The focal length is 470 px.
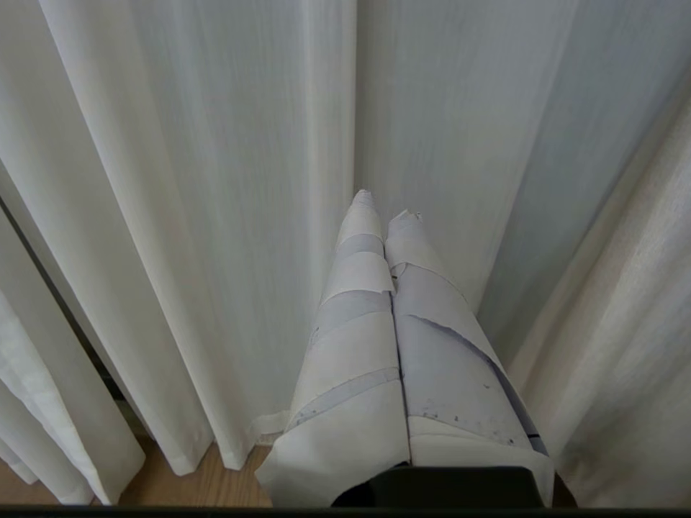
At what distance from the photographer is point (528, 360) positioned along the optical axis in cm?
77.5

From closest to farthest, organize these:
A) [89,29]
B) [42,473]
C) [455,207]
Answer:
[89,29] < [455,207] < [42,473]

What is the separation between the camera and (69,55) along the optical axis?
44.7 centimetres

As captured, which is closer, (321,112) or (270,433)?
(321,112)

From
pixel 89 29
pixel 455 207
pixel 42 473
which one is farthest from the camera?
pixel 42 473

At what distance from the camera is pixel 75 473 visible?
0.818 metres

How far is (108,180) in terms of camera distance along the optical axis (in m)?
0.553

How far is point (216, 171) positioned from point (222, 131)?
5.8cm

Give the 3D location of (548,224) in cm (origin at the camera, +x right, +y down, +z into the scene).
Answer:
(25.8, -4.3, 59.4)

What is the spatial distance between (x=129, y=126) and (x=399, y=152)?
302 millimetres

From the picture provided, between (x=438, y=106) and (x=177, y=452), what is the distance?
77.8 centimetres

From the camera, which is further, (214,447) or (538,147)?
(214,447)

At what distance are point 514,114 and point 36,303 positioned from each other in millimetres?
638

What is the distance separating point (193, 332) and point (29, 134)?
0.338 m

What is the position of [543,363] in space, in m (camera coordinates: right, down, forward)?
(0.322, 0.170, 0.757)

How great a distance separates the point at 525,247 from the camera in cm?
62.4

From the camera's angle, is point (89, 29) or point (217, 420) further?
point (217, 420)

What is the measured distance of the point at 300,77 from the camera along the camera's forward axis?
484 millimetres

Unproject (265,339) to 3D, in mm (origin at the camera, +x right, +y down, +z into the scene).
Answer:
(-138, 141, 821)

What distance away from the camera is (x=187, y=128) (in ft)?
1.771

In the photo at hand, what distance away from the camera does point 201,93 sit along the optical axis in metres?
0.514

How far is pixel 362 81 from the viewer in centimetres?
48.2

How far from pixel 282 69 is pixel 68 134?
24.2 cm
